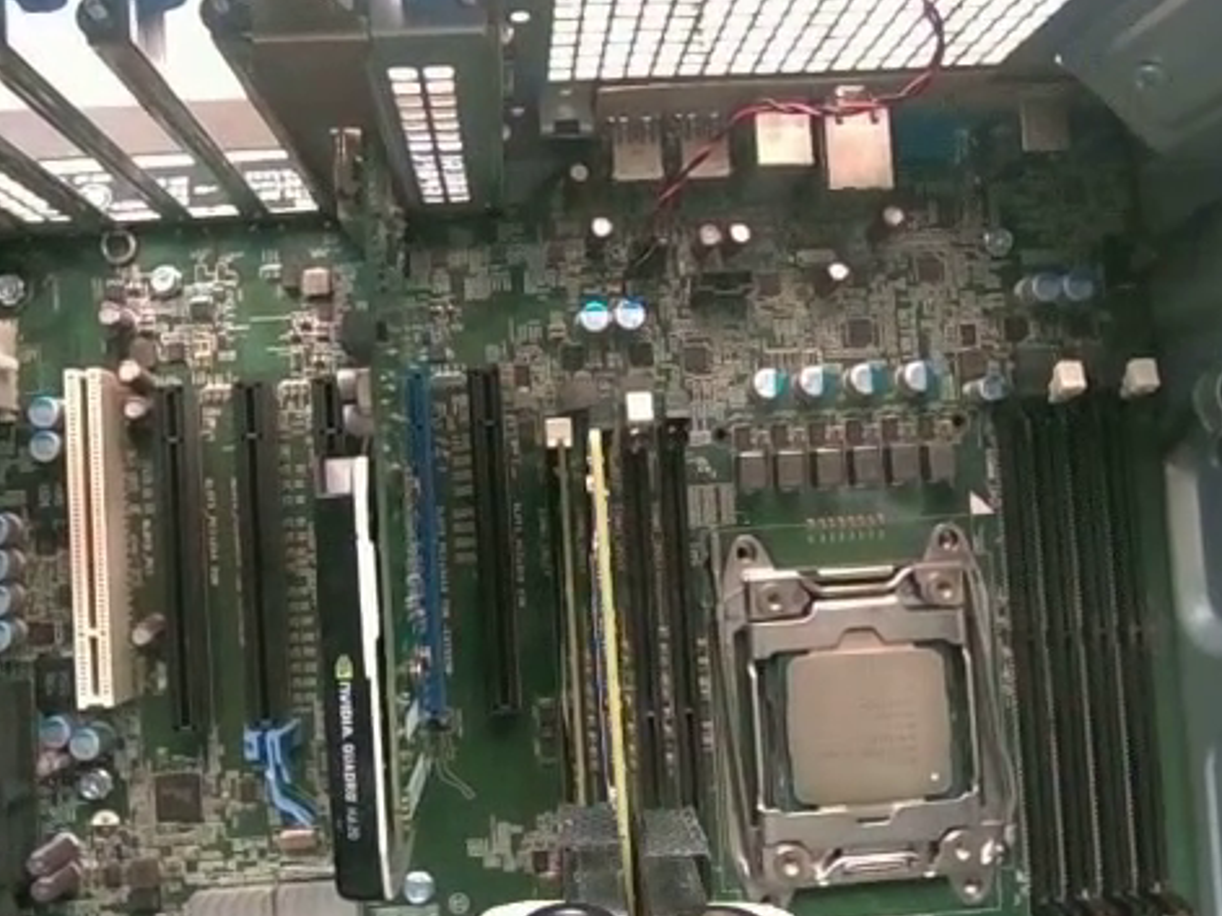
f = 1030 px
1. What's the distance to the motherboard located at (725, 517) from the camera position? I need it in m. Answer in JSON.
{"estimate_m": 0.279}
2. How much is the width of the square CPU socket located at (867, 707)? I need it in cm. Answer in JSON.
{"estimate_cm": 4.5}
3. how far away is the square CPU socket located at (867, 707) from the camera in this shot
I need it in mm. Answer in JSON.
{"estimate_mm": 271}
